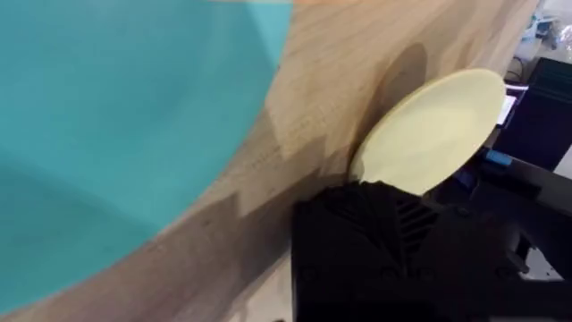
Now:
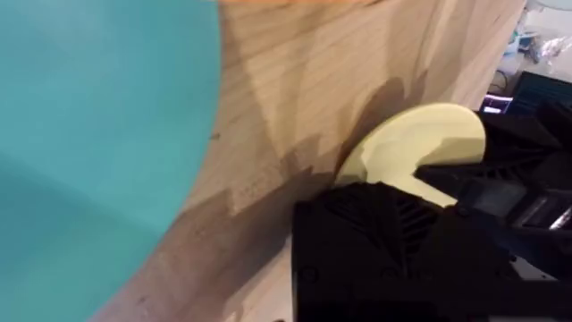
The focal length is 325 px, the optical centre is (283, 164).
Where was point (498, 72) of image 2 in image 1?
[514, 58]
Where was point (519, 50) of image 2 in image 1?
[537, 35]
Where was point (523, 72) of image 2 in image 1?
[540, 59]
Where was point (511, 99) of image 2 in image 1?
[527, 87]
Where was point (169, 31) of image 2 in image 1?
out of view
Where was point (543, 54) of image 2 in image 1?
[562, 39]
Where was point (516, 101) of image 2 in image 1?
[532, 89]
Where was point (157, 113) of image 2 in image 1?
[238, 26]
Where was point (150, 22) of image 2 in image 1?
out of view
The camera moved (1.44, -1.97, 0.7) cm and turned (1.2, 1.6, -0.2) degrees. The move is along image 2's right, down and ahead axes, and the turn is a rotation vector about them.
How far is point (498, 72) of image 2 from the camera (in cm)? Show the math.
In image 1: (514, 58)
Lens distortion: small
With the camera's turn undone = (514, 58) rotated by (-1.2, -1.6, 0.2) degrees = (500, 68)
Parallax in y = 68 - 72 = -4 px, too small to triangulate
Estimated depth ~ 191.8 cm
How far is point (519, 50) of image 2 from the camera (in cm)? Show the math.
In image 1: (537, 35)
Lens distortion: small
With the camera's turn undone = (537, 35) rotated by (-1.2, -1.6, 0.2) degrees = (521, 46)
Parallax in y = 46 - 50 = -4 px, too small to triangulate
Estimated depth ~ 186.0 cm
